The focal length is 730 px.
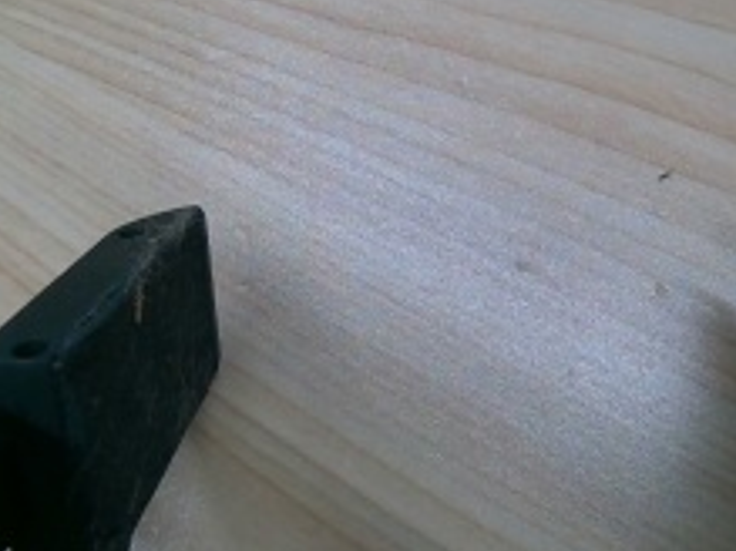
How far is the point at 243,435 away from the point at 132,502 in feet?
0.097

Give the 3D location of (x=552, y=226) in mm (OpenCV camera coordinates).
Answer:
(28, -7, 109)

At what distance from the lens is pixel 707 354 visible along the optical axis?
0.327 ft

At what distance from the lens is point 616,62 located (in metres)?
0.121

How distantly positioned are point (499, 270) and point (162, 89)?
0.065m

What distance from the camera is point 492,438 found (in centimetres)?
9.7

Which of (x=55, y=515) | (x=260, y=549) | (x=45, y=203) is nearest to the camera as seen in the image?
(x=55, y=515)

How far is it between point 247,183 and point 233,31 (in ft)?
0.104

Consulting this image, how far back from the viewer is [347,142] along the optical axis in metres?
0.118

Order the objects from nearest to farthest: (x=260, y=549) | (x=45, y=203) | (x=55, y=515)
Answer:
(x=55, y=515) → (x=260, y=549) → (x=45, y=203)

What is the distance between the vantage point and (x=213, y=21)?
0.130m

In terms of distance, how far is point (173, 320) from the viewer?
3.19 inches

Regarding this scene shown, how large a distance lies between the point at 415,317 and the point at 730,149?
0.192 ft

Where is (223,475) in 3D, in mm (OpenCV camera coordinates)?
(-18, 26, 98)

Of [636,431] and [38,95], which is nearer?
[636,431]

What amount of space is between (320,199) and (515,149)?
0.032 metres

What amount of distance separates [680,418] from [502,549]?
30mm

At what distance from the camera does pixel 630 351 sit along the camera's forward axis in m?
0.101

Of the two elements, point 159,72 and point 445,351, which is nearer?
point 445,351

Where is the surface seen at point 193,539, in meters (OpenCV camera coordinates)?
(-0.022, 0.033, 0.095)

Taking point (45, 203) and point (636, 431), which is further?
point (45, 203)

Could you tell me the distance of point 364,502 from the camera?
0.314 feet

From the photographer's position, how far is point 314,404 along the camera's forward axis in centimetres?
10.1
